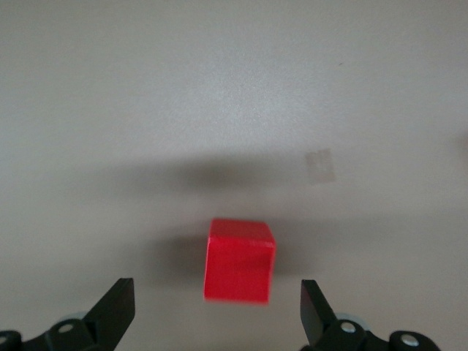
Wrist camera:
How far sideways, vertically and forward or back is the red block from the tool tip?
1.4 centimetres to the right, 1.2 centimetres up and 3.8 centimetres forward
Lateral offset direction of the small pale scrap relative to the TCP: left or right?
right
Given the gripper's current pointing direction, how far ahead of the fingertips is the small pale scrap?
9.3 centimetres
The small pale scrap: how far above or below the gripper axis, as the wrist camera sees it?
6.9 centimetres up
